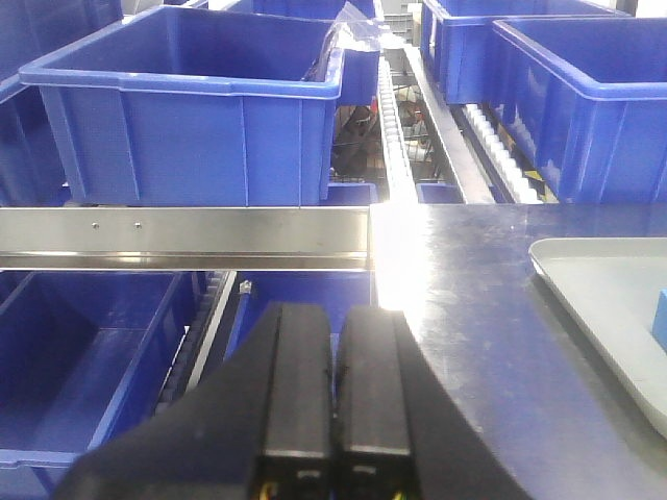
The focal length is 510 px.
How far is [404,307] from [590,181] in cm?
34.0

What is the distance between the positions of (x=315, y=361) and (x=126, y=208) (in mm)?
597

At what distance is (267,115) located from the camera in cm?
58.2

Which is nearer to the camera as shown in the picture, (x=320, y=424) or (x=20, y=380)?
(x=320, y=424)

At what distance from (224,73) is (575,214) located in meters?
0.706

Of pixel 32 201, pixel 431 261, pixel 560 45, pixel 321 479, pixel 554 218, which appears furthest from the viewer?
pixel 560 45

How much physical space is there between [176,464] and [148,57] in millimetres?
916

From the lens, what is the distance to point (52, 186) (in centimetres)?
72.3

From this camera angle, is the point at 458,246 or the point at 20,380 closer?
the point at 458,246

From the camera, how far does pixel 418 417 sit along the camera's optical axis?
8.1cm

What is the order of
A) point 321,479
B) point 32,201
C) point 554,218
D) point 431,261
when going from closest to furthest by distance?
point 321,479
point 431,261
point 554,218
point 32,201

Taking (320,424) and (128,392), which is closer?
(320,424)

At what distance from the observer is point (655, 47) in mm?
863

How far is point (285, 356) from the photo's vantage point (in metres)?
0.095

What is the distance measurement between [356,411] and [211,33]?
1.003 meters

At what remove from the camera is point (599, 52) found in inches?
37.48

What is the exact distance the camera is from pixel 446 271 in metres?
0.456

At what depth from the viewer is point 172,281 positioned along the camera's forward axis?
1006 millimetres

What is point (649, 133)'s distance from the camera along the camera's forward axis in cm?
58.0

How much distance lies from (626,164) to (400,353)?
24.27 inches

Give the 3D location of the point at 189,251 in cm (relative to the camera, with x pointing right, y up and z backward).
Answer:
(-17.1, -3.2, -67.7)

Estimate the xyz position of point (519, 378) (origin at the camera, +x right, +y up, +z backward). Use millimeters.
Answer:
(129, -98, -333)

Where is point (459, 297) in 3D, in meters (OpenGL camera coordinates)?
(0.114, -0.057, -0.419)
